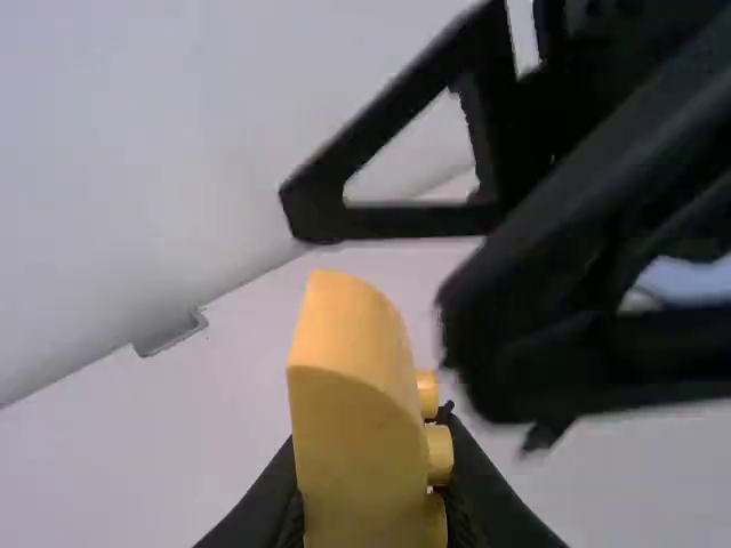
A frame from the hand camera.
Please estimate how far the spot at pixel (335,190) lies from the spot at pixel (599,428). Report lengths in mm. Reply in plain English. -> The estimated distance from the spot at pixel (599,428) to the spot at pixel (335,190) is 311 millimetres.
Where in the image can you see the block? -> (356,421)
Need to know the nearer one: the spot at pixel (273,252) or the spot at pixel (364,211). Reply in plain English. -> In this photo, of the spot at pixel (273,252) and the spot at pixel (364,211), the one closer to the camera is the spot at pixel (364,211).
